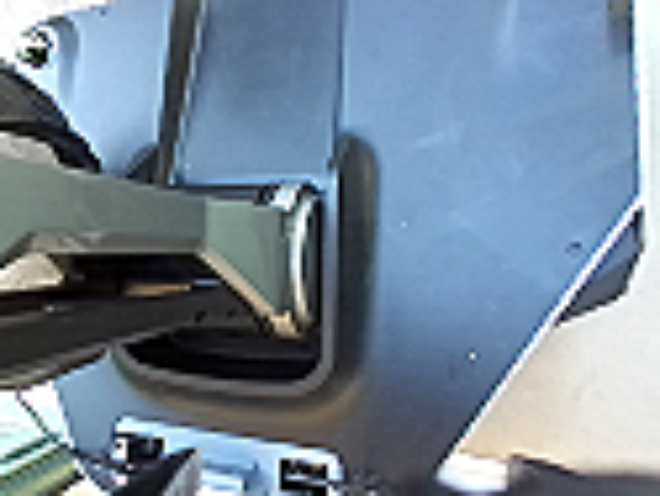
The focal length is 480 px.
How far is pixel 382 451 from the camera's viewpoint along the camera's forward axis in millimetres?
378

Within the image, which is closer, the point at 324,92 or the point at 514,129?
the point at 514,129

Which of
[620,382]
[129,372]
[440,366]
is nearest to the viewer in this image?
[440,366]

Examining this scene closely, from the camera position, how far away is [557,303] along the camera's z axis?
1.201 feet

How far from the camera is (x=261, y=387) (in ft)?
1.235

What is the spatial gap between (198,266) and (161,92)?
28.1cm

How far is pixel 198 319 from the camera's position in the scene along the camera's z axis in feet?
0.900

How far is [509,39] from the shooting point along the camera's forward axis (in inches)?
15.69

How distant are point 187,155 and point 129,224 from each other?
32.2 cm

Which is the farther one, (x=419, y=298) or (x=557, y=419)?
(x=557, y=419)

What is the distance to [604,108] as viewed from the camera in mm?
375

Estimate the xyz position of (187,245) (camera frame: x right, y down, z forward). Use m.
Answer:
(-0.074, -0.001, 0.240)

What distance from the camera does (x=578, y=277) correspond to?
36.5 centimetres

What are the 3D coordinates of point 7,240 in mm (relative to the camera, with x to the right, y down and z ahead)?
(-99, -2, 138)

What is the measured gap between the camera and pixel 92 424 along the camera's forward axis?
46.0 centimetres

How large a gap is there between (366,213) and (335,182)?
0.041 m

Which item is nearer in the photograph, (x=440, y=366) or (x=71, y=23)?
(x=440, y=366)

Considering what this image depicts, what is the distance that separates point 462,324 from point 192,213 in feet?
0.761

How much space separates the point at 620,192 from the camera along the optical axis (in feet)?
1.200

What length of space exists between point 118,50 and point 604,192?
487mm

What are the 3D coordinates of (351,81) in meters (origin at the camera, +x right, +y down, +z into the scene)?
(0.018, -0.148, 0.426)

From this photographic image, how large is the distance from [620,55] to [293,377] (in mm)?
350

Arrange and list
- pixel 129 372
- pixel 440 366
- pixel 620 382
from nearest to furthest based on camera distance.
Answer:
pixel 440 366 < pixel 129 372 < pixel 620 382
